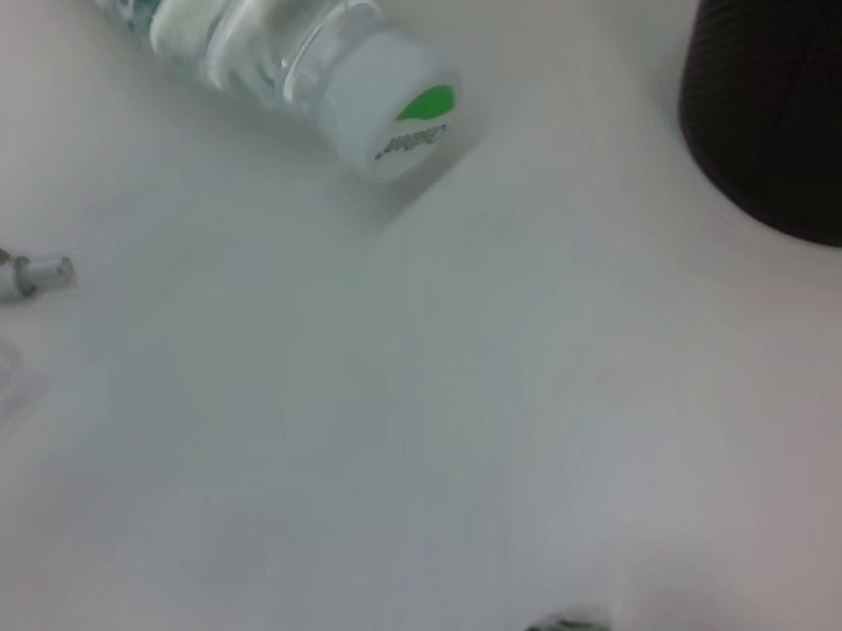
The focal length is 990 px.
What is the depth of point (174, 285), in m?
0.257
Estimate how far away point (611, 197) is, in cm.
24.5
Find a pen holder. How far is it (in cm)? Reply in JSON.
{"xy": [772, 79], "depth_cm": 19.6}
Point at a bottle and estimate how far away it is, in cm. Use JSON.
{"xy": [259, 9], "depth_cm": 22.6}
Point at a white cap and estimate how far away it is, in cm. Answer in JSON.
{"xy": [390, 95], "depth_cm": 21.7}
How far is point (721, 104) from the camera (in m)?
0.220
